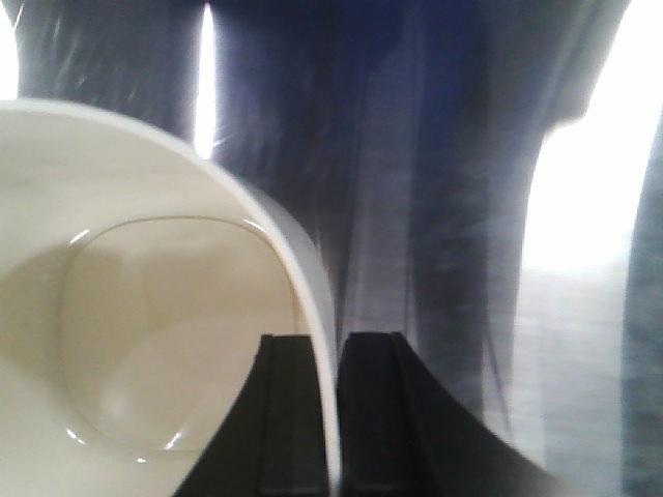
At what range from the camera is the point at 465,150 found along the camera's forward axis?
24.0 cm

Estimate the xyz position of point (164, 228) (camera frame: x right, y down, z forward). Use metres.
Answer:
(-0.057, -0.001, 0.177)

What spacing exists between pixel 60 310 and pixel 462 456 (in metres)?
0.15

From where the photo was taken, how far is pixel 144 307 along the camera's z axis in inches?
7.10

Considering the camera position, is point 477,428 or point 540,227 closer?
point 477,428

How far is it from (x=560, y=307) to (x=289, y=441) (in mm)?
183

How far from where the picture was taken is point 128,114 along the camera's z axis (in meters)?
0.25

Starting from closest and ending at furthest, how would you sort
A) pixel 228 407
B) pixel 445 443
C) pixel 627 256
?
pixel 445 443 → pixel 228 407 → pixel 627 256

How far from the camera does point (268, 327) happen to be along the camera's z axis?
18.4cm

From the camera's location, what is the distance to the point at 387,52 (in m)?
0.25

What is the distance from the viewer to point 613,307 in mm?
224

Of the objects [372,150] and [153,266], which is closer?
[153,266]

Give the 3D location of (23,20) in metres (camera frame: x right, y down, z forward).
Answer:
(-0.154, -0.106, 0.259)

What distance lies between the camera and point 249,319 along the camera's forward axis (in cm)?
18.3

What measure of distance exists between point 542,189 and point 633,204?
0.128ft

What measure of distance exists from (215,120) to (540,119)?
15.3 centimetres

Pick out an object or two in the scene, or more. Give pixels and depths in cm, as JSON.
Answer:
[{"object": "cream-white rounded-square glossy plastic bin", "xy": [135, 343], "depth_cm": 17.8}]

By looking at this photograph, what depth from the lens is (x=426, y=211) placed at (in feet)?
0.78
